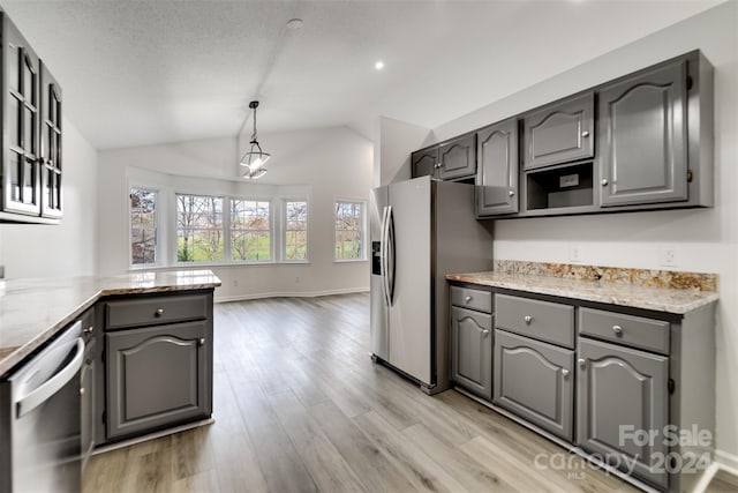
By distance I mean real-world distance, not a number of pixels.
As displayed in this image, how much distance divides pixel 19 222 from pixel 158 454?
144 cm

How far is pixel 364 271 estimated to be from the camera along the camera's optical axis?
738cm

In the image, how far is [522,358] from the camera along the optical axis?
2111 mm

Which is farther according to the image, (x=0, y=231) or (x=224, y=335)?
(x=224, y=335)

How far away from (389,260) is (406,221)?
396 mm

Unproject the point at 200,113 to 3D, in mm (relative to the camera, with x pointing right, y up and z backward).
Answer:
(-2182, 1713, -4180)

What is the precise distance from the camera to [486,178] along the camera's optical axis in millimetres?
2723

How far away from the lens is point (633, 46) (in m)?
2.19

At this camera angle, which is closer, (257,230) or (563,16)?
(563,16)

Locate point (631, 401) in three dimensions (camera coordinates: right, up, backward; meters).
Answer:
(1.30, -0.77, -1.60)

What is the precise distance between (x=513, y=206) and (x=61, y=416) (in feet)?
9.08

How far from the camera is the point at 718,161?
1808 millimetres

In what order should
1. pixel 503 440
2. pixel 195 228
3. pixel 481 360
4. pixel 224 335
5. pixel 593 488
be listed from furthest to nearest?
1. pixel 195 228
2. pixel 224 335
3. pixel 481 360
4. pixel 503 440
5. pixel 593 488

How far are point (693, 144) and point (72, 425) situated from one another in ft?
10.2

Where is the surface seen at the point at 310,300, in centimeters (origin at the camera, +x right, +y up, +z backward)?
(-114, -107, -636)

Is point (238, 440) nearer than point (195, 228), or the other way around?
point (238, 440)

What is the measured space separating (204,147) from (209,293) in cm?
451

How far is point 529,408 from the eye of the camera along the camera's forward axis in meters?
2.07

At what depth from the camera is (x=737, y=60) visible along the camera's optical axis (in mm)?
1764

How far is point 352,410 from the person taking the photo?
2.35 meters

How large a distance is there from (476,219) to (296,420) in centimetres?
213

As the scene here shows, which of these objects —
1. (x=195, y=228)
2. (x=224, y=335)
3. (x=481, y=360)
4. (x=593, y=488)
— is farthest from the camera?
(x=195, y=228)

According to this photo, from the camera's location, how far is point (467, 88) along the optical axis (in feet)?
10.8
